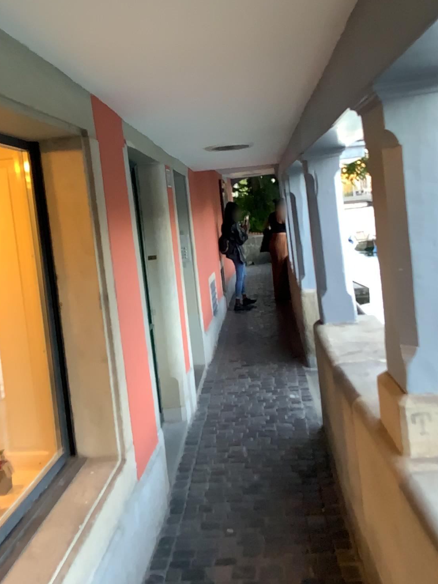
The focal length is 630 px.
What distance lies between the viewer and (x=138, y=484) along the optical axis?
284 cm

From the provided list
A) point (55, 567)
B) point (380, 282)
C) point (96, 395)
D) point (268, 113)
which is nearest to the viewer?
point (55, 567)

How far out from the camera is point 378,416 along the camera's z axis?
219cm

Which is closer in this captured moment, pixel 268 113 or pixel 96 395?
pixel 96 395

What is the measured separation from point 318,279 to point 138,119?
1.76m

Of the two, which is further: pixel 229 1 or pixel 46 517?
pixel 46 517

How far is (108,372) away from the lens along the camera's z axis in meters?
2.70

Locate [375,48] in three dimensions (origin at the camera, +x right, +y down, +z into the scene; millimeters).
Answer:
(414, -645, 1645)

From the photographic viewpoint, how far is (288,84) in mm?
2834

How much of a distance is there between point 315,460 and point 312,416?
0.80 m

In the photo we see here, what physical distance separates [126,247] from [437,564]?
198cm

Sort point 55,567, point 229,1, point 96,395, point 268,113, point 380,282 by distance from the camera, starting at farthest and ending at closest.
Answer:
point 268,113 → point 96,395 → point 380,282 → point 55,567 → point 229,1

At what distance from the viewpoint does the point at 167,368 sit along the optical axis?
4571 millimetres

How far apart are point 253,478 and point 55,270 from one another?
5.84ft

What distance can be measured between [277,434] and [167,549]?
152 centimetres

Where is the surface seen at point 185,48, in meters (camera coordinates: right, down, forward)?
(-0.11, -0.83, 2.11)

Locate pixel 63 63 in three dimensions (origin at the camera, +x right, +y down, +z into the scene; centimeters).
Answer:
(-54, -80, 213)

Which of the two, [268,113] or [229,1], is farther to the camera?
[268,113]

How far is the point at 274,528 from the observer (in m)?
3.04

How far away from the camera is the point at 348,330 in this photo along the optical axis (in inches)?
147

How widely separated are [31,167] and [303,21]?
1.25 meters

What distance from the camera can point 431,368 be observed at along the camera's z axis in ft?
6.45

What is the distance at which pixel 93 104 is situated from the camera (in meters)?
2.67
